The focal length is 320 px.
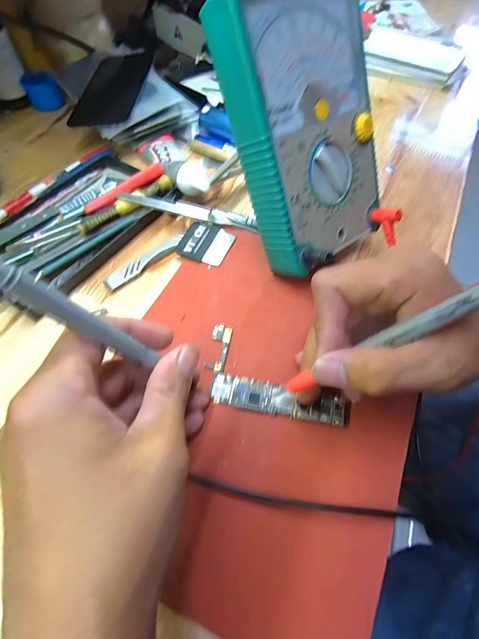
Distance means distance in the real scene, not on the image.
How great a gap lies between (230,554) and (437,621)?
0.852ft

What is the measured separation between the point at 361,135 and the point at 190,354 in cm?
19.6

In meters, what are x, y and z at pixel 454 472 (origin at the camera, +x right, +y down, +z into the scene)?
(0.226, 0.161, 0.338)

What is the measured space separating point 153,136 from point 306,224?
0.749ft

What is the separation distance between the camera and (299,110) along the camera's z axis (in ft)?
0.668

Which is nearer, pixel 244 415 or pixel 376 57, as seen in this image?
pixel 244 415

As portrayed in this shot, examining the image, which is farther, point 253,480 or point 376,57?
point 376,57

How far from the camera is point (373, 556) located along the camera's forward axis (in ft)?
0.539

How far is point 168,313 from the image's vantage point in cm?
24.1

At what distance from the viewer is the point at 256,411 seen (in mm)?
202

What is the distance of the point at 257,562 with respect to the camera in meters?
0.165

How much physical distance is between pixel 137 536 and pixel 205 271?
190 millimetres

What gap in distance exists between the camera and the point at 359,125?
0.225 m

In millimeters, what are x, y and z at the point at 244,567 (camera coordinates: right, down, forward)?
(2, 126, 164)

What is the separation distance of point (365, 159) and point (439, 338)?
0.516 ft

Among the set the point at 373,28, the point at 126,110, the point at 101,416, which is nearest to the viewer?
the point at 101,416

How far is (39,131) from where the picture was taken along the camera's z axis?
38.9 cm

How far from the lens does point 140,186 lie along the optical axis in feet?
0.952

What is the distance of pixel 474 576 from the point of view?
303mm

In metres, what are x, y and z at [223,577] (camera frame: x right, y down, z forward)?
(-0.008, 0.129, 0.161)

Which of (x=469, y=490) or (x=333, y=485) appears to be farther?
(x=469, y=490)

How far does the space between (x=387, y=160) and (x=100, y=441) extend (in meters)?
0.399

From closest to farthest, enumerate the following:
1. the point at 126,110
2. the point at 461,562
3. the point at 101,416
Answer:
the point at 101,416, the point at 461,562, the point at 126,110
